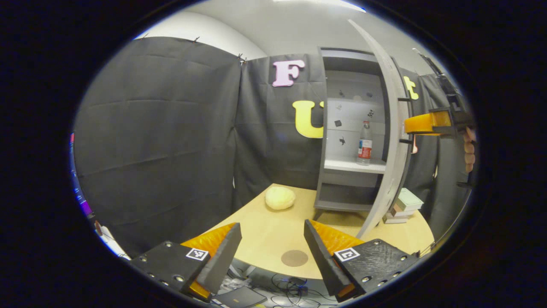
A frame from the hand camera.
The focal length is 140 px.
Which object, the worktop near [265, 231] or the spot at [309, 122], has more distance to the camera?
the spot at [309, 122]
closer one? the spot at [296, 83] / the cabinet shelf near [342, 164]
the cabinet shelf near [342, 164]
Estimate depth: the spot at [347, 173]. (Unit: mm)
771 mm
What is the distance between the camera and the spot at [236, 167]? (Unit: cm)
123.6 cm
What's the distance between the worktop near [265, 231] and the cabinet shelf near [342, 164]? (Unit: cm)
51.6 cm
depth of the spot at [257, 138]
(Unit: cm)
114.8 cm
